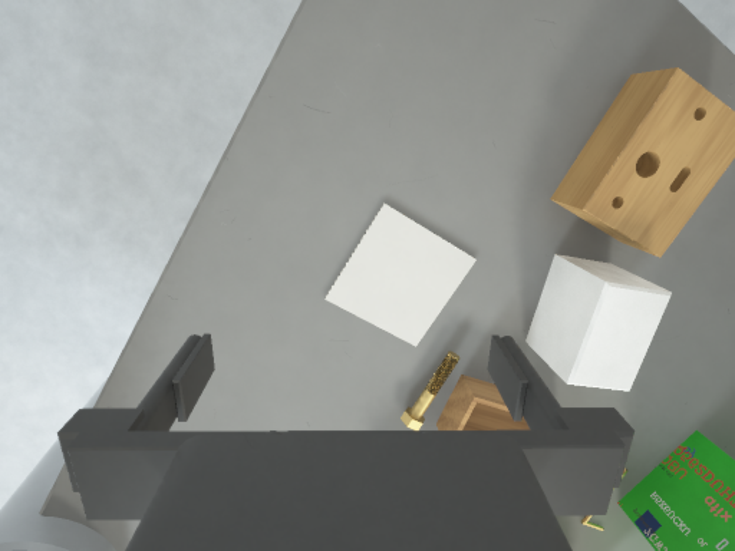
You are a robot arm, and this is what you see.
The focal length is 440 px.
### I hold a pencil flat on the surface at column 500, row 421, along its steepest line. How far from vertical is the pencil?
90°

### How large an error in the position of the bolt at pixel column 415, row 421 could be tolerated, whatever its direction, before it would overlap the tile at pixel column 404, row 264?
17 mm

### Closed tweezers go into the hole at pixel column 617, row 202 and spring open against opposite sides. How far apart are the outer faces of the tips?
6 mm

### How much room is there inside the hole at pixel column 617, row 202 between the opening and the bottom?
4 mm

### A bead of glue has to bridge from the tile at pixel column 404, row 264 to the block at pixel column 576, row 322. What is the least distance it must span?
44 mm

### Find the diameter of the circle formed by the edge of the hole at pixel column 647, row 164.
12 mm

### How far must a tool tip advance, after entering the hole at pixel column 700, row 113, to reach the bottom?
4 mm

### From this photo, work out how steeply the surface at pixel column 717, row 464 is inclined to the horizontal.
90°

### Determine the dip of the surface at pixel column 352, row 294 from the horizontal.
0°

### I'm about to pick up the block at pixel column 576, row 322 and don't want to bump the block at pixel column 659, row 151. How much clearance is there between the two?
13 mm

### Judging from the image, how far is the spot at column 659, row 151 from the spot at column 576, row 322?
87 mm

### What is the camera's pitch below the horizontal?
70°

